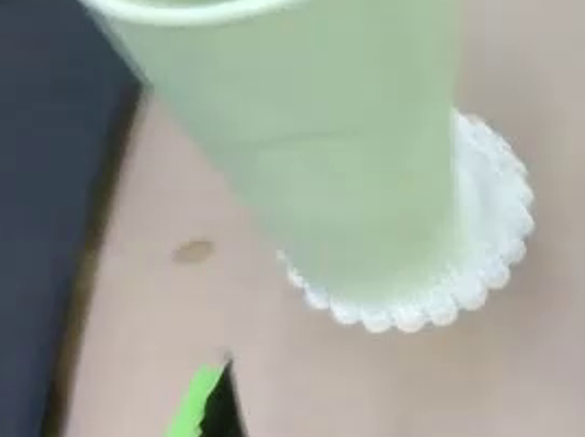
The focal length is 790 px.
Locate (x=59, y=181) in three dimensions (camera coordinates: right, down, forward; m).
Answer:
(-0.107, -0.016, 0.350)

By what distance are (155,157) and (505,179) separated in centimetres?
15.1

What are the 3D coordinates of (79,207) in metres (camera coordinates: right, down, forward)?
(-0.094, -0.004, 0.339)

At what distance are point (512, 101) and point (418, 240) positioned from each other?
9.8cm

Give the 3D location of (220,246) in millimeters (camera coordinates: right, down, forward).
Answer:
(-28, 11, 310)

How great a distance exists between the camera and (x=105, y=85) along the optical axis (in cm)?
37.3

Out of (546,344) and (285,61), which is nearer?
(285,61)

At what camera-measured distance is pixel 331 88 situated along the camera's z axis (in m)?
0.166

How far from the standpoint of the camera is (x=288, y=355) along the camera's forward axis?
279 mm

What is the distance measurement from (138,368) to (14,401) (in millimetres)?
56

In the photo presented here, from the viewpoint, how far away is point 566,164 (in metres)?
0.285

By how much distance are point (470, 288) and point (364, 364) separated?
0.150ft

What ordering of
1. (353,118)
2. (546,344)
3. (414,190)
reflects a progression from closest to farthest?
(353,118) < (414,190) < (546,344)

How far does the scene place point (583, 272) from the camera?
26.3 centimetres

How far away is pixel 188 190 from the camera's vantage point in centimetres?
32.8

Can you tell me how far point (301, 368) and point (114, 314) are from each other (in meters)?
0.082

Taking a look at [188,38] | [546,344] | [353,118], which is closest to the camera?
[188,38]

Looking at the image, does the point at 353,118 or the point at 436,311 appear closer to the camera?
the point at 353,118

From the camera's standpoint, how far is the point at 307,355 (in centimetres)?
27.7

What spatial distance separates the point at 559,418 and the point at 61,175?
0.236 metres

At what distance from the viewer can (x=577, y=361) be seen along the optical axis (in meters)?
0.248

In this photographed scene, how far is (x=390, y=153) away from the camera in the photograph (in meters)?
0.195
